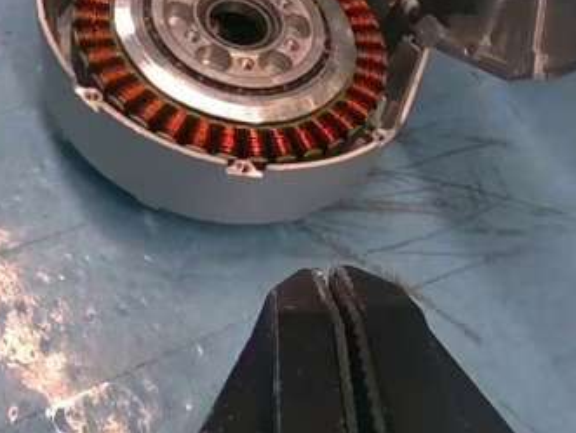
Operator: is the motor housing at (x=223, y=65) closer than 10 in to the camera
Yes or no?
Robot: Yes
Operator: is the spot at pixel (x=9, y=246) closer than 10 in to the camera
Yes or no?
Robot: Yes
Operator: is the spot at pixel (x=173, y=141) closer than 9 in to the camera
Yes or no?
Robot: Yes
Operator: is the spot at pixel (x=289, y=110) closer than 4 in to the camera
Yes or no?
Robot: No
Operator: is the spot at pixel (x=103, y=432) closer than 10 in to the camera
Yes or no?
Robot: Yes
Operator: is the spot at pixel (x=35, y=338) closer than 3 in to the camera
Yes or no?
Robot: No
